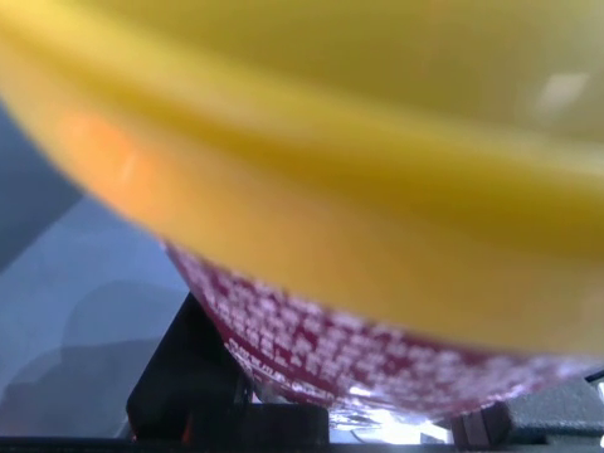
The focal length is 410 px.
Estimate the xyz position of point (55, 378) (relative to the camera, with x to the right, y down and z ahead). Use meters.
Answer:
(-0.146, 0.090, 0.244)

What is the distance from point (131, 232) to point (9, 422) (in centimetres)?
14.6

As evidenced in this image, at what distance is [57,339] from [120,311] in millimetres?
40

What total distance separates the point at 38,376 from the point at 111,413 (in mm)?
49

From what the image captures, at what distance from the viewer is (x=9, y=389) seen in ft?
0.772

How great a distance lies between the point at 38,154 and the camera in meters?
0.356

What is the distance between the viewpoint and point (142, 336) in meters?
0.273

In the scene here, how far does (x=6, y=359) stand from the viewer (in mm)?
245

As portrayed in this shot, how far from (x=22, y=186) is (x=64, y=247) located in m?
0.072

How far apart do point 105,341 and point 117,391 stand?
1.39 inches

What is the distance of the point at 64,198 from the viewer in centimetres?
33.2

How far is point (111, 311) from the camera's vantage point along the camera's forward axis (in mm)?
280

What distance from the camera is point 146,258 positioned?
1.028 ft

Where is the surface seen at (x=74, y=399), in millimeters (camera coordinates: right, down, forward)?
(-133, 101, 239)

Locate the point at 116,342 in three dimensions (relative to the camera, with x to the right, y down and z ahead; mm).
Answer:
(-120, 75, 266)

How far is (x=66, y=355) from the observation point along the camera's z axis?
0.834ft

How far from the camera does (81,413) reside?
235 millimetres
